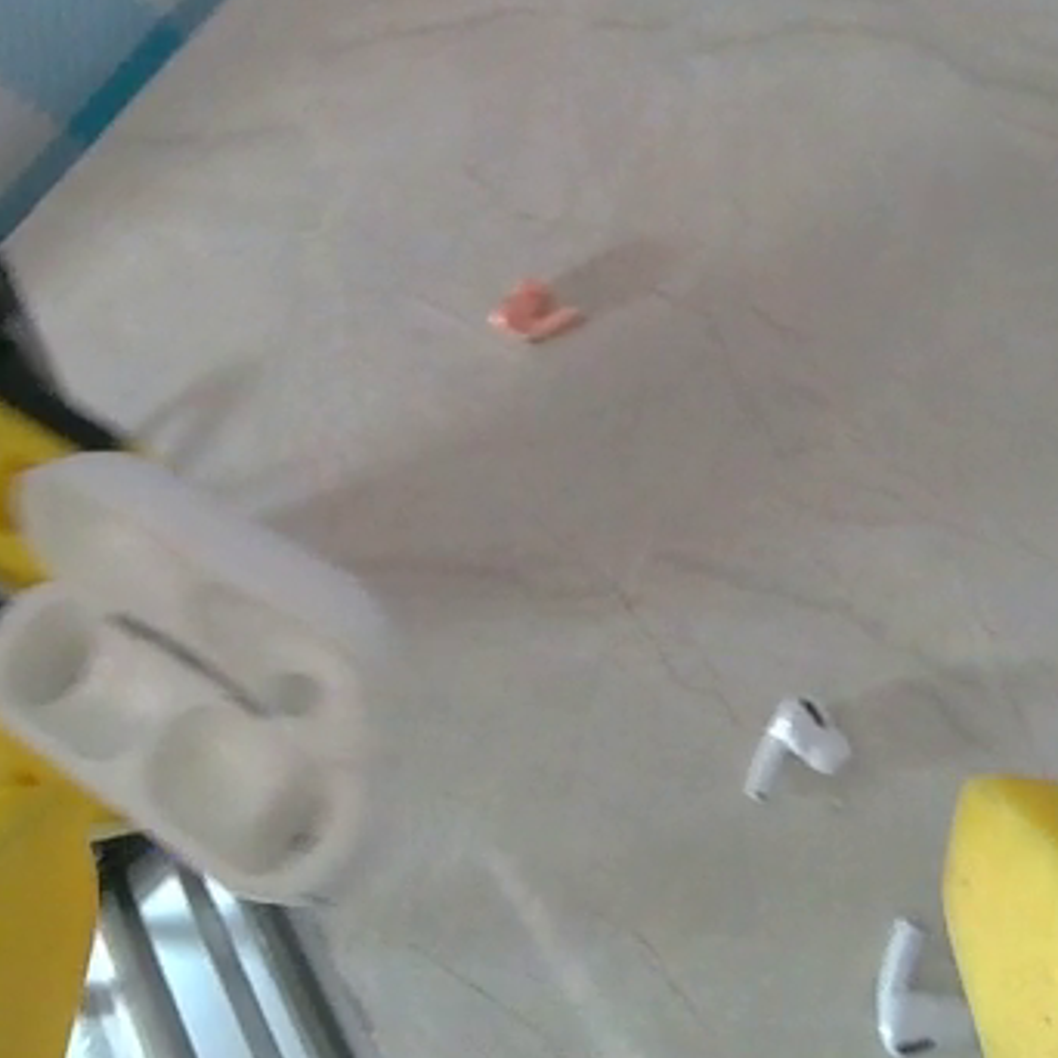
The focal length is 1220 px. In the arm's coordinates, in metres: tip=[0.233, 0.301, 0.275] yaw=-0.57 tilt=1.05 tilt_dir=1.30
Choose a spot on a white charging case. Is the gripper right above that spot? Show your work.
White charging case: pixel (190, 660)
Spot straight below the gripper: (1005, 998)
Offset right in the image ≈ -0.062 m
Offset up in the image ≈ 0.032 m
Image right, in the arm's axes = (cos(yaw), sin(yaw)) = (cos(-0.57), sin(-0.57)) = (0.842, -0.540)
Image up, in the arm's axes = (-sin(yaw), cos(yaw)) = (0.540, 0.842)
Move = offset right × image right + offset up × image up = -0.062 × (0.842, -0.540) + 0.032 × (0.540, 0.842) = (-0.035, 0.060) m
Target = tip + move = (0.233, 0.301) + (-0.035, 0.060) = (0.198, 0.361) m
Distance to move = √((-0.035)² + 0.060²) = 0.069 m
Lined up (within 0.02 m)? 0.069 ≥ 0.02, so no
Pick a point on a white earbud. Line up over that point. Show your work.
White earbud: pixel (802, 731)
Spot straight below the gripper: (1005, 998)
Offset right in the image ≈ -0.038 m
Offset up in the image ≈ 0.067 m
Image right, in the arm's axes = (cos(yaw), sin(yaw)) = (cos(-0.57), sin(-0.57)) = (0.842, -0.540)
Image up, in the arm's axes = (-sin(yaw), cos(yaw)) = (0.540, 0.842)
Move = offset right × image right + offset up × image up = -0.038 × (0.842, -0.540) + 0.067 × (0.540, 0.842) = (0.004, 0.077) m
Target = tip + move = (0.233, 0.301) + (0.004, 0.077) = (0.237, 0.378) m
Distance to move = √(0.004² + 0.077²) = 0.077 m
Lined up before the move (within 0.02 m)? 0.077 ≥ 0.02, so no
